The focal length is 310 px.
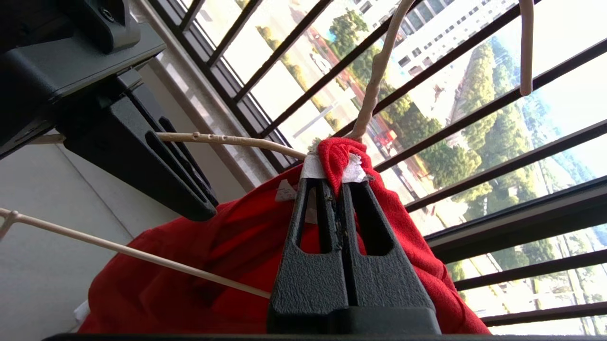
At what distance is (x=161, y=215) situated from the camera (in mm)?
982

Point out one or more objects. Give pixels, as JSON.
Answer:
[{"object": "dark window railing", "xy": [473, 119]}]
